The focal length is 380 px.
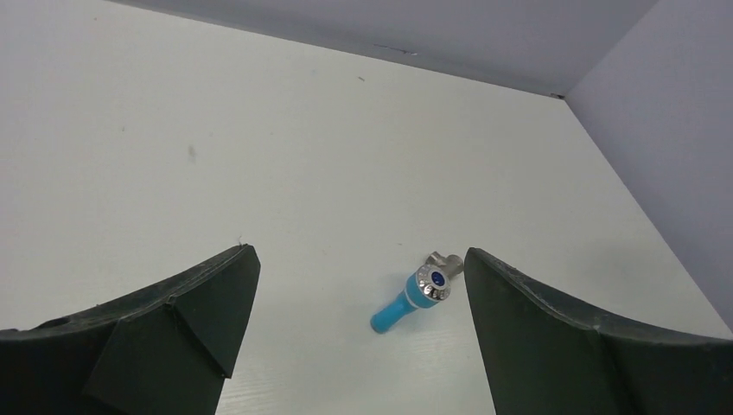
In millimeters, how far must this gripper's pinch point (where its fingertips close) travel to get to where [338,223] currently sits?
302

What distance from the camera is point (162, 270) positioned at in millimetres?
342

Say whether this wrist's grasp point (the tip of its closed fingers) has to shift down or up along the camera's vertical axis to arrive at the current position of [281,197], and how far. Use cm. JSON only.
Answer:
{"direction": "up", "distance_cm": 3.3}

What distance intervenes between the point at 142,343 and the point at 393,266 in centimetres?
37.8

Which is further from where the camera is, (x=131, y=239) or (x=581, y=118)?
(x=581, y=118)

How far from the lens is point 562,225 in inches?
24.30

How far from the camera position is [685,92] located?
2.407 ft

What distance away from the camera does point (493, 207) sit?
1.890 feet

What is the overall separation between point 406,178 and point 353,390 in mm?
295

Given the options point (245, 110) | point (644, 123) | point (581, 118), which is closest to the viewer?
point (245, 110)

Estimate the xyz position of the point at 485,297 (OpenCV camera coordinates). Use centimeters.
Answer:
(3.6, 2.7, 11.9)

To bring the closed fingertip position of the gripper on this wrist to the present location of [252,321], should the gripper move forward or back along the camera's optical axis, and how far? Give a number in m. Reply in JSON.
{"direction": "forward", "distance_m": 0.198}

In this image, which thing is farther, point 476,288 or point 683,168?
point 683,168

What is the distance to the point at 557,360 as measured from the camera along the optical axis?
7.4cm

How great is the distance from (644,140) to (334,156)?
2.307 feet

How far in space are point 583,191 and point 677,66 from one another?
0.338 meters

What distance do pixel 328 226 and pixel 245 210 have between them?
0.094 meters

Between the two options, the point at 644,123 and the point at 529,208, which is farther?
the point at 644,123

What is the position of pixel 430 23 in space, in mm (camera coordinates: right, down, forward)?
(111, -356, 706)

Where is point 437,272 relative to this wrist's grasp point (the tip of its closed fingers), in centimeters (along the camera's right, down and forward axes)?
(6.8, 4.2, 21.2)

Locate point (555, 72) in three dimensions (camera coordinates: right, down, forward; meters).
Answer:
(0.439, -0.333, 0.889)

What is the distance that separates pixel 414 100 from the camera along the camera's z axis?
66.0cm

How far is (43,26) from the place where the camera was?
17.56 inches

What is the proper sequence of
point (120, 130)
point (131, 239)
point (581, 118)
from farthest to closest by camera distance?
point (581, 118) > point (120, 130) > point (131, 239)

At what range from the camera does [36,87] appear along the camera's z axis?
39.8cm

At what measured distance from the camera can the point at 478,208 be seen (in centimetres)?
56.1

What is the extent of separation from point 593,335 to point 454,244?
0.442 metres
